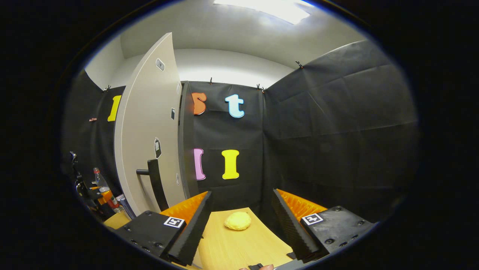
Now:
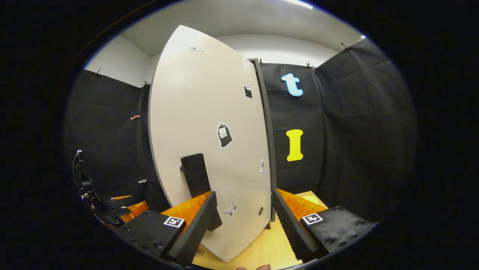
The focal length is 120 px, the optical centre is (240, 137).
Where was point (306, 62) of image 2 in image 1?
[257, 83]
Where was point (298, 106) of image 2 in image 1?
[237, 127]
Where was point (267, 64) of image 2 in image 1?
[215, 84]
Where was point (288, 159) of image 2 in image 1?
[223, 177]
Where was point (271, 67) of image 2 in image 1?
[217, 87]
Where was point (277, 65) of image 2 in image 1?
[225, 86]
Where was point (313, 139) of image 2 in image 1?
[250, 159]
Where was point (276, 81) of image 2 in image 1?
[220, 101]
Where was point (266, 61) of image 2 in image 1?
[217, 81]
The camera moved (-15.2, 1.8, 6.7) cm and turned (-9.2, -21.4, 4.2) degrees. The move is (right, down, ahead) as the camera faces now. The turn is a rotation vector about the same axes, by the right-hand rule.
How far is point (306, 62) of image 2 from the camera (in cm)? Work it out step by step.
In image 1: (257, 83)
Lens distortion: too large to triangulate
Depth ~ 91.2 cm
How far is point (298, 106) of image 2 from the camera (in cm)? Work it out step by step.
In image 1: (237, 127)
Lens distortion: too large to triangulate
Depth ~ 91.1 cm
